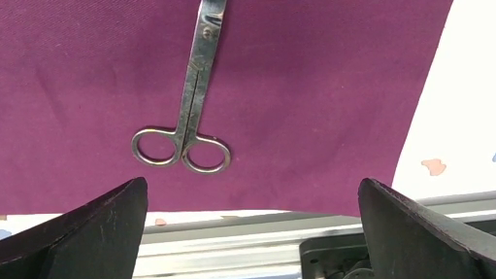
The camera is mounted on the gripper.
how far do the fingers have to go forward to get to the purple cloth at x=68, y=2
Use m. Round it. Answer in a sentence.
The forward distance from the fingertips along the gripper's pointing direction to the purple cloth is 0.06 m.

In which lateral direction, left or right, does the purple cloth sit relative to the gripper? Answer in a sentence.
In the photo, the purple cloth is found to the left of the gripper.

